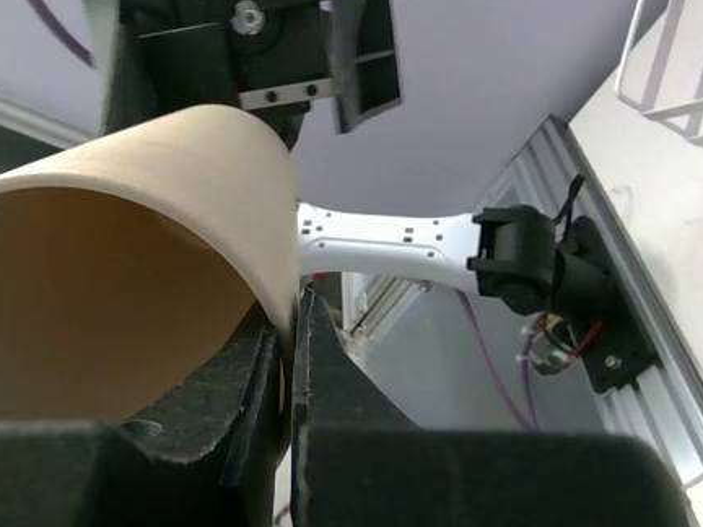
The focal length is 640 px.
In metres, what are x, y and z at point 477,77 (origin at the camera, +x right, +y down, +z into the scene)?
(0.161, -0.239, 0.814)

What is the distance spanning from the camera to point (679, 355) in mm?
554

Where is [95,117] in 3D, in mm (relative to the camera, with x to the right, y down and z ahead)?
(-342, -194, 825)

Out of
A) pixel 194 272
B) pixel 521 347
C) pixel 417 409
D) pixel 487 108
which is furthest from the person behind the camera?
pixel 417 409

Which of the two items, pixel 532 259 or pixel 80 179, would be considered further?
pixel 532 259

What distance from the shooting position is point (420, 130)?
86.6 centimetres

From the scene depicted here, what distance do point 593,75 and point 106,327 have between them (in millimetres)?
786

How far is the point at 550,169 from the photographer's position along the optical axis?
2.665 feet

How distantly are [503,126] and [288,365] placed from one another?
82.5 cm

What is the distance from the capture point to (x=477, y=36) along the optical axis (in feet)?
2.549

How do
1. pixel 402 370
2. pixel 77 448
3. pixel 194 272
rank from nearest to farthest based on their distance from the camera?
pixel 77 448 < pixel 194 272 < pixel 402 370

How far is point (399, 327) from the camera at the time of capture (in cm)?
105.8

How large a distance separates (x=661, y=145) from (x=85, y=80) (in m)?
0.678

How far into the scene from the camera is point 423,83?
818 millimetres

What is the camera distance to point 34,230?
15.8 centimetres

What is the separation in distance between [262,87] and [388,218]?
0.340m

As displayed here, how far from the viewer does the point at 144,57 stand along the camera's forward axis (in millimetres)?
288

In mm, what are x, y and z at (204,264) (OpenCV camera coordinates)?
(-49, 0, 210)

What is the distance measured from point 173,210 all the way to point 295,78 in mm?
208

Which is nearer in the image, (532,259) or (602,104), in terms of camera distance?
(532,259)

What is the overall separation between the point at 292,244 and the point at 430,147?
75.1cm

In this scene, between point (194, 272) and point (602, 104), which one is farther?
point (602, 104)

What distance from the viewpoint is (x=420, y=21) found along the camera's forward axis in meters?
0.760
